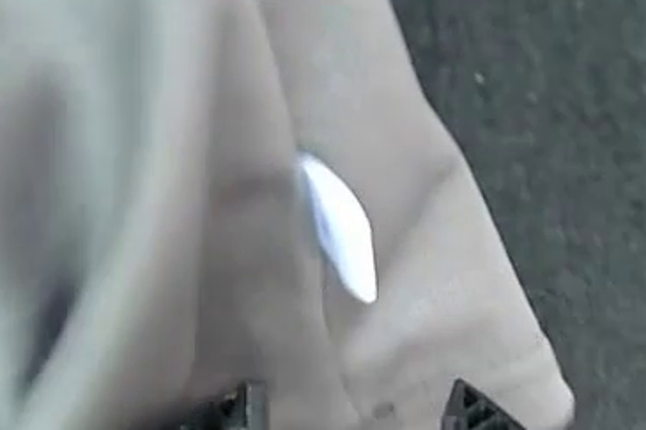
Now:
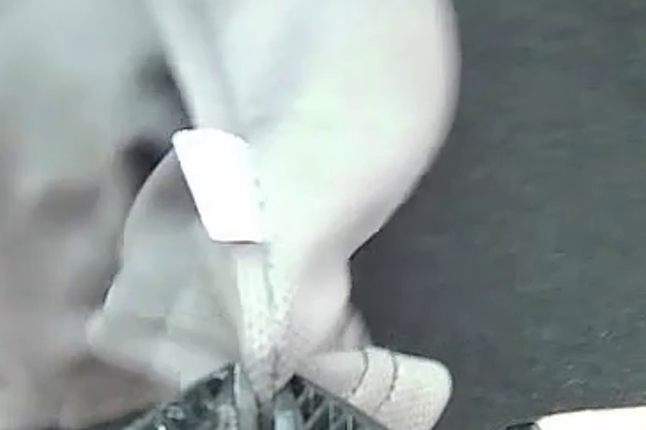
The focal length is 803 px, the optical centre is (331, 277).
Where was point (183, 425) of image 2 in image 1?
on the gripper
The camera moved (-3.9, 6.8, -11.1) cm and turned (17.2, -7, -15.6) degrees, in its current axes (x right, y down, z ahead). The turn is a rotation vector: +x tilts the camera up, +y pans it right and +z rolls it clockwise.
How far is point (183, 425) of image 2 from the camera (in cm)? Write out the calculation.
In image 1: it moves with the camera, so can't triangulate
Estimated depth ≈ 11.5 cm
